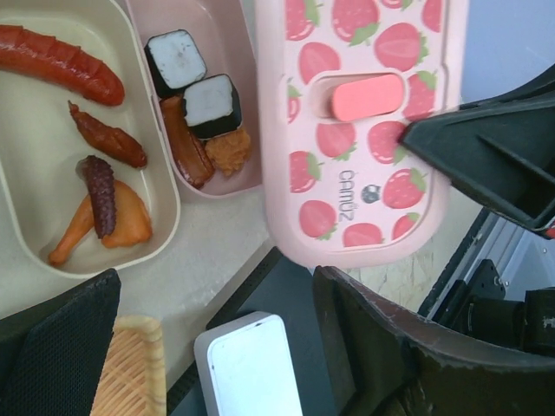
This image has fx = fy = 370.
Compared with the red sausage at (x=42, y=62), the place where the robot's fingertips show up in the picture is lower.
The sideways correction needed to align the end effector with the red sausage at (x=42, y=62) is 4.7 inches left.
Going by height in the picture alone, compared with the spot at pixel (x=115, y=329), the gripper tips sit higher.
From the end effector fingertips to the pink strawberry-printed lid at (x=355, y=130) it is 3.9 inches.
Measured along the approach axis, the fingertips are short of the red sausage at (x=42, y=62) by 5.8 inches.
